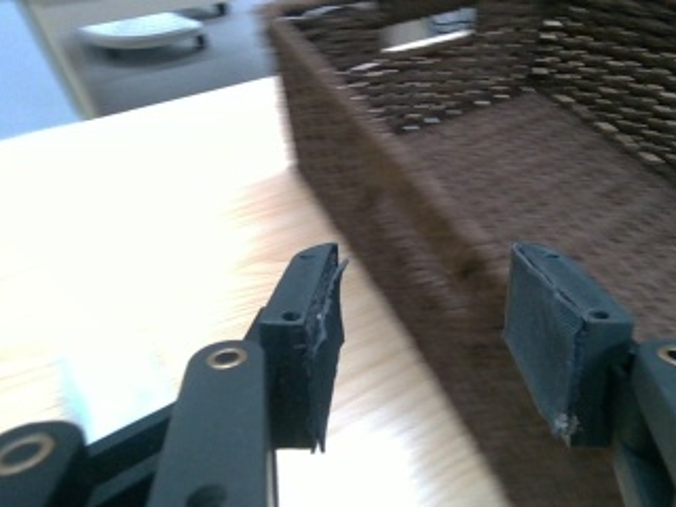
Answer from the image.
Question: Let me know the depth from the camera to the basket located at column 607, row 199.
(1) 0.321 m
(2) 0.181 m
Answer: (1)

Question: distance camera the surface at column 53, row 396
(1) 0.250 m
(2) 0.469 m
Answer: (1)

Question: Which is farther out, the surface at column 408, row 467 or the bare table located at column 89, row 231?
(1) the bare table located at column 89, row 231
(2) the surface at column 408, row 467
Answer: (1)

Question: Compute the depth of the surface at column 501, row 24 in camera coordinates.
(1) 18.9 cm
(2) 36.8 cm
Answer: (2)

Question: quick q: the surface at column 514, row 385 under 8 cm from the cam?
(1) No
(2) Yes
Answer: (1)

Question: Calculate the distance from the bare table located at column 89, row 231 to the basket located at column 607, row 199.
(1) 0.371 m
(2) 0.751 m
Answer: (1)

